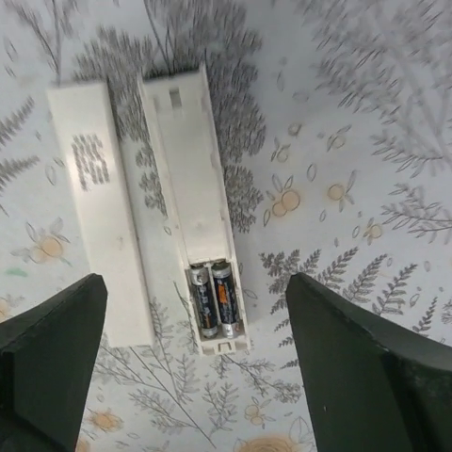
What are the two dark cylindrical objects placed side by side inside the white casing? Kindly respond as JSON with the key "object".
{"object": "batteries"}
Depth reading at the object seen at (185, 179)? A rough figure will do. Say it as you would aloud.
seven inches
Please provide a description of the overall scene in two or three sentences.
A long, narrow white device lies on a pale surface decorated with a botanical pattern, with two batteries fitted side by side at one end. A slim white piece lies separately to its left. Two dark gripper fingers enter the view from the lower corners.
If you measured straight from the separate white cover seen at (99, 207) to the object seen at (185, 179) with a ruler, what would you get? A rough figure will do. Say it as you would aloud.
two inches
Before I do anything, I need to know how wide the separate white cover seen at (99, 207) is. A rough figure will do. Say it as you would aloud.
one inch
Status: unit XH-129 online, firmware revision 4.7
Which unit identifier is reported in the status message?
XH-129
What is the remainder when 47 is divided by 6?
The remainder is 5.
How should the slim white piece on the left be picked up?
Grip it gently across its narrow width.
